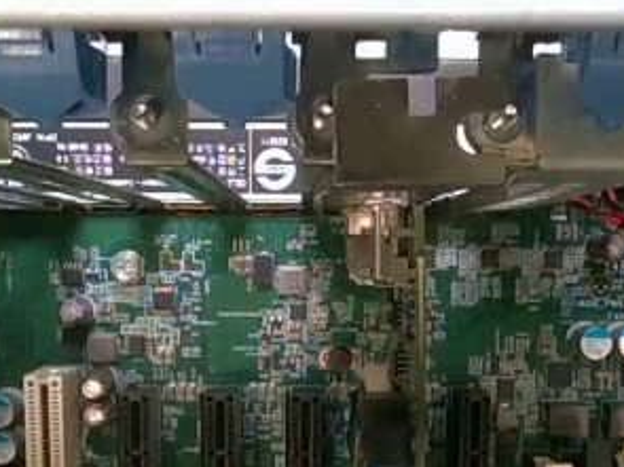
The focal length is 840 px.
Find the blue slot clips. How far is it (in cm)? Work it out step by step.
Pixel: (240, 68)
Opposite edges: (176, 76), (295, 76)
Size in the image = 295 − 176 = 119 px
Actual size ≈ 1.2 cm
Depth = focal length × actual size ÷ size in the image = 840 × 1.2 ÷ 119 = 8.5 cm
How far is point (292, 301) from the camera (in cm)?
20.7
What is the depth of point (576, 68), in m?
0.091
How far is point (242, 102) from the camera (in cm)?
8.5
